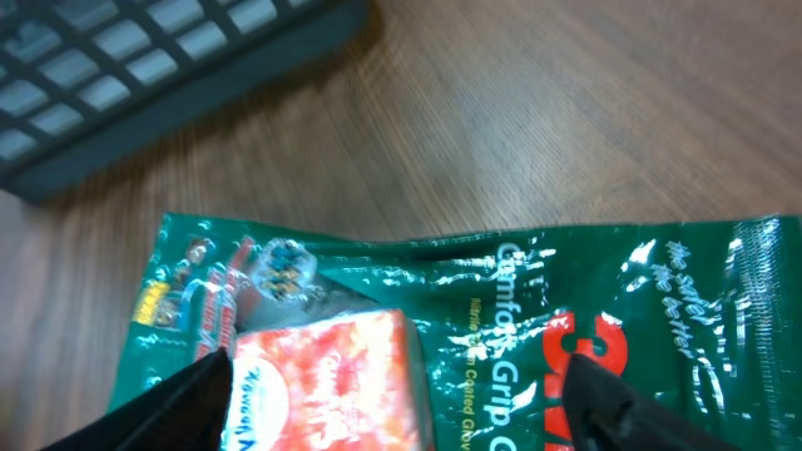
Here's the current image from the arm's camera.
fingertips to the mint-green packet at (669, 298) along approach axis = 60mm
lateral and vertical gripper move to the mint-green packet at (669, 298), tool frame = 106mm right; 21mm down
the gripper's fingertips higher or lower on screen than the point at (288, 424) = higher
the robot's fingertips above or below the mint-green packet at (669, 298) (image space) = below
